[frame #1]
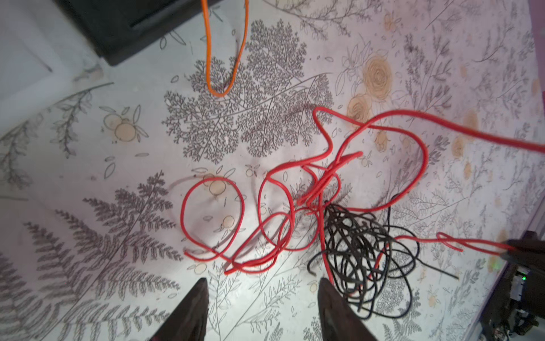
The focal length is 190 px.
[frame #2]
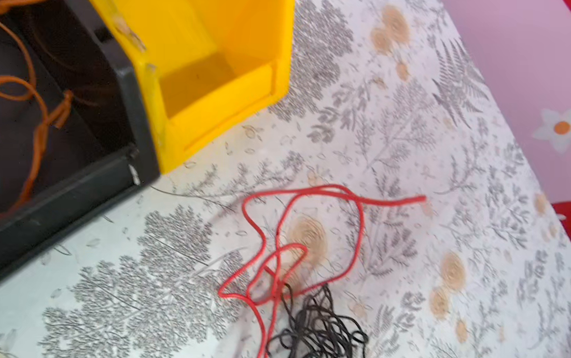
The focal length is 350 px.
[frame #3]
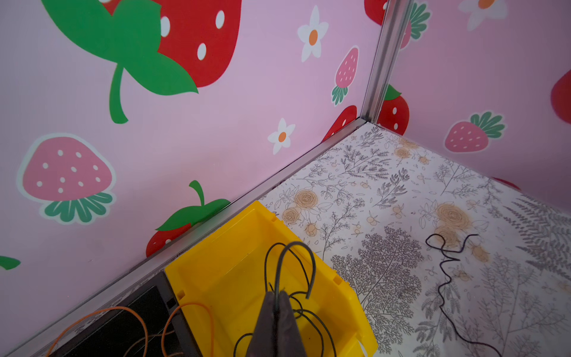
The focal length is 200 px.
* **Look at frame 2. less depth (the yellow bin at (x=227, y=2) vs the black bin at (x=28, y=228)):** The black bin.
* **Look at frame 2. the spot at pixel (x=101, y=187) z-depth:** 0.175 metres.
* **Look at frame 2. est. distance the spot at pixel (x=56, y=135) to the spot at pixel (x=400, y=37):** 0.375 metres.
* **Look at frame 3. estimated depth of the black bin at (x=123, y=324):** 0.186 metres.
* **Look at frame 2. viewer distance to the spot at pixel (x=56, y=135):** 0.203 metres.
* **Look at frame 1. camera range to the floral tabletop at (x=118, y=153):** 0.108 metres.
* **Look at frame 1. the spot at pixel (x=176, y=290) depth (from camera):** 0.124 metres.
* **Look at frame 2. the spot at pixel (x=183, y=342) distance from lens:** 0.210 metres.
